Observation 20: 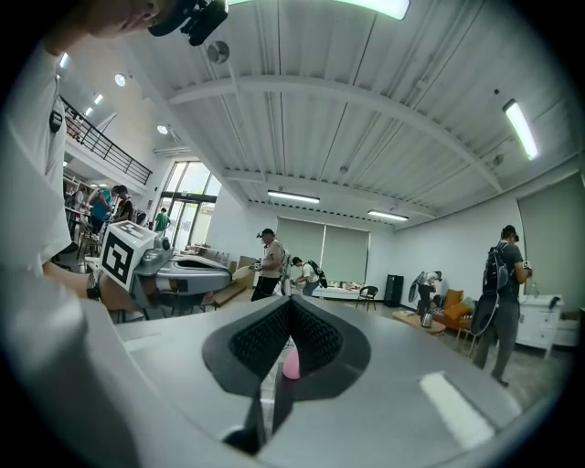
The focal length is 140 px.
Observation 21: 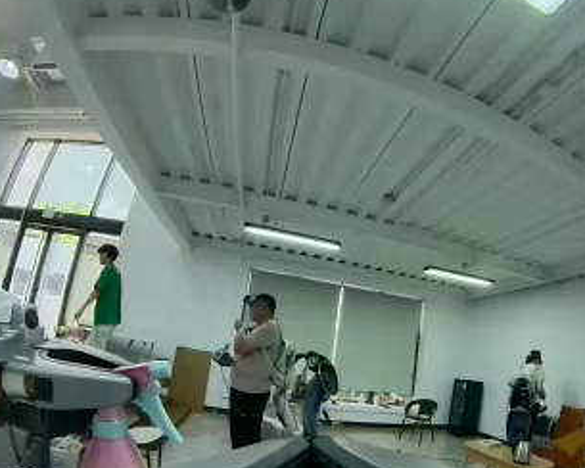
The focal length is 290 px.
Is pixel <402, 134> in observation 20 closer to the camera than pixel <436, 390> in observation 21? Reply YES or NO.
YES

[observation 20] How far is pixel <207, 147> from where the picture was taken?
about 2.09 metres

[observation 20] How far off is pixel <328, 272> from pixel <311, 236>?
about 1.41 metres

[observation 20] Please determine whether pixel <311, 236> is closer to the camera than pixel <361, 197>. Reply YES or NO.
NO

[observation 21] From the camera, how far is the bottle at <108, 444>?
about 0.18 metres

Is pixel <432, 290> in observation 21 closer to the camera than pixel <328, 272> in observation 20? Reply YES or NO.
NO

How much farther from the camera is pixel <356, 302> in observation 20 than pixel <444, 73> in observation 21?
2.39 metres

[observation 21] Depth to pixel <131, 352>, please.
about 3.96 metres

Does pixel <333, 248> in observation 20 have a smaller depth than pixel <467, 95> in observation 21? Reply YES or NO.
NO

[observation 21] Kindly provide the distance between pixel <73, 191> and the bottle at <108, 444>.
about 7.12 metres

